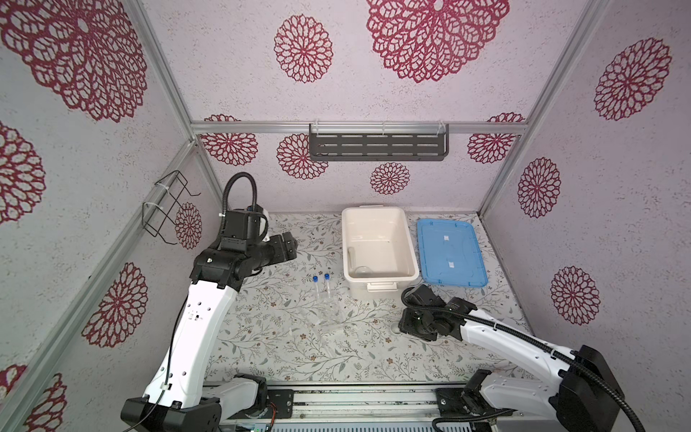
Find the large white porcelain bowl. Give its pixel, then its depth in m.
(363, 271), 1.019 m
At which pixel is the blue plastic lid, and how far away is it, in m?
(451, 254), 1.099 m
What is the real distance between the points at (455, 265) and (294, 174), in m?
0.750
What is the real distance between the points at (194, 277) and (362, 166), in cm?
81.5
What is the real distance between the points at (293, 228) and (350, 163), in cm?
37.9
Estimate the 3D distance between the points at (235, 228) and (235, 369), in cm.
53.9
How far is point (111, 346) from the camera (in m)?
0.648
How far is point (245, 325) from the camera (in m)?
0.905
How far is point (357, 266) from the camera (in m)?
1.058
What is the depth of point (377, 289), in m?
0.828
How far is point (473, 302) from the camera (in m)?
0.964
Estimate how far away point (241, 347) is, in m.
0.861
